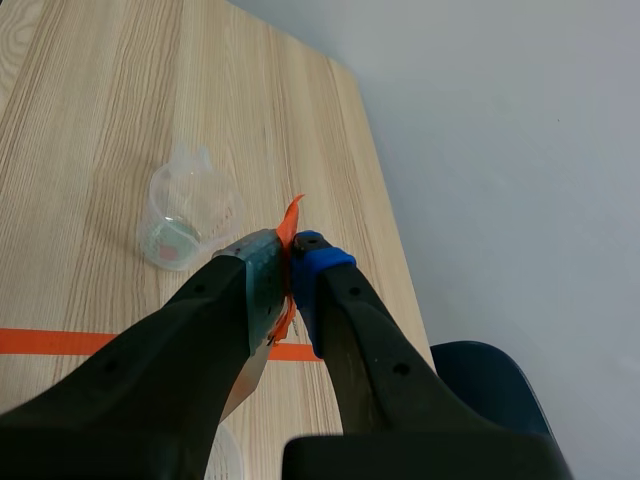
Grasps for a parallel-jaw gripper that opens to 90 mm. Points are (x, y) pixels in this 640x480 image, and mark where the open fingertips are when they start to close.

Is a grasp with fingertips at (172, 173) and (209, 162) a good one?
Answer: No

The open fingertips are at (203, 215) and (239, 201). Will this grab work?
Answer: Yes

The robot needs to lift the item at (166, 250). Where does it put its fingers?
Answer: [[126, 232], [175, 216]]

